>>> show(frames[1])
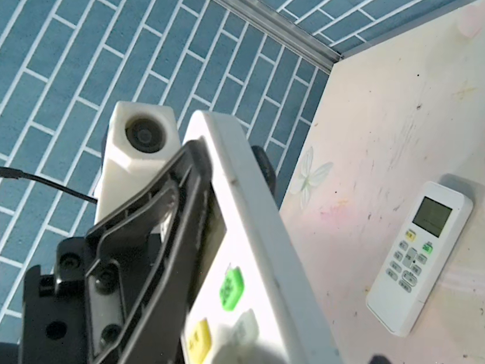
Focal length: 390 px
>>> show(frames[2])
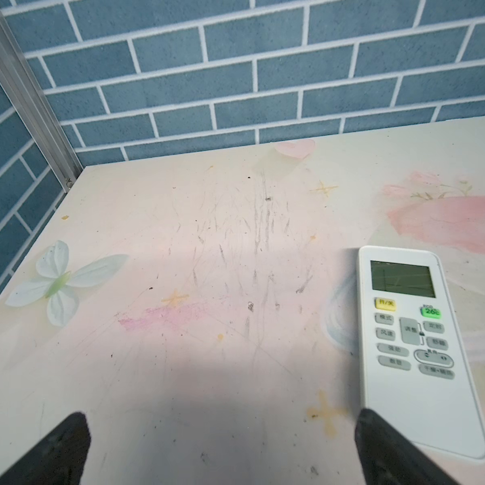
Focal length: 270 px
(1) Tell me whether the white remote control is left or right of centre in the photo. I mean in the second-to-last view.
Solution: Right
